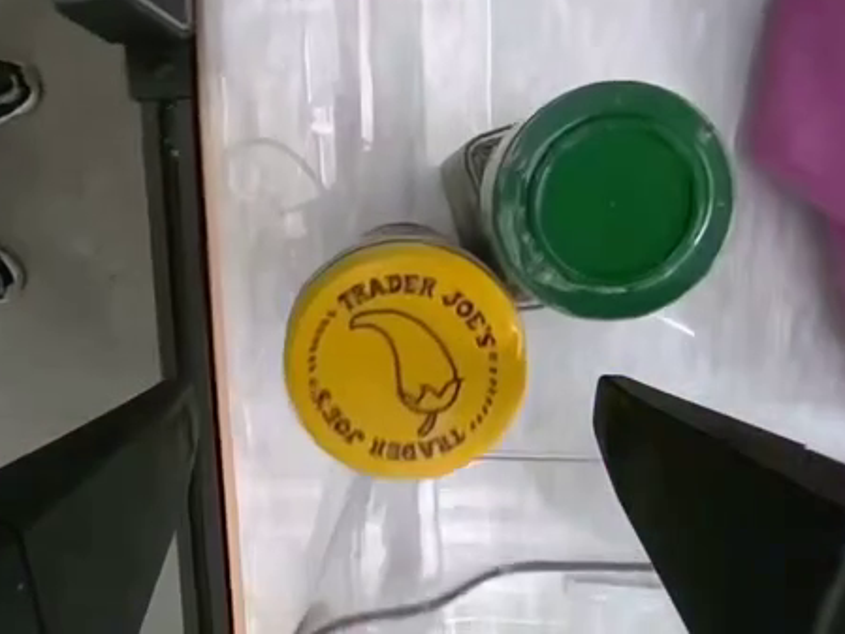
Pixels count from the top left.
The Euclidean distance from the yellow-lidded jar at x=403, y=365 to the green-lidded jar at x=616, y=194 measures 0.050 meters.
The yellow-lidded jar at x=403, y=365 is roughly 0.047 meters across.
The image puts the yellow-lidded jar at x=403, y=365 at a depth of 0.118 meters.
The scene depth at the green-lidded jar at x=616, y=194 is 0.110 meters.
